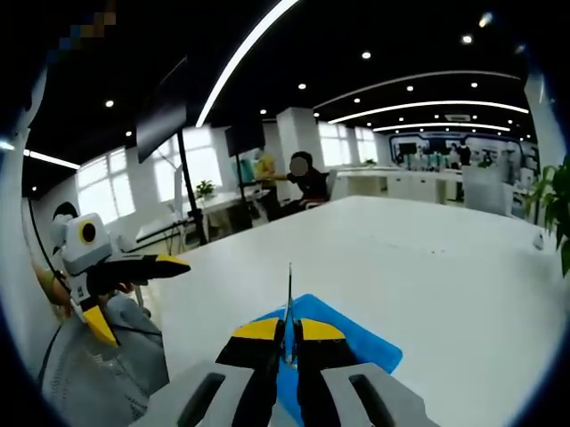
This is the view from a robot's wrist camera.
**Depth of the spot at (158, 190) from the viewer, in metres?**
Roughly 3.333 m.

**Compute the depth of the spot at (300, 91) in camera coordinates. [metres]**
Roughly 3.150 m.

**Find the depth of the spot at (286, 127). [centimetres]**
Roughly 393.9 cm.

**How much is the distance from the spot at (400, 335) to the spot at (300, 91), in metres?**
Roughly 4.234 m.

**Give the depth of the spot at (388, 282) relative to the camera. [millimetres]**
Roughly 323 mm.

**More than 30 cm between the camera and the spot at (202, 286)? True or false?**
True.

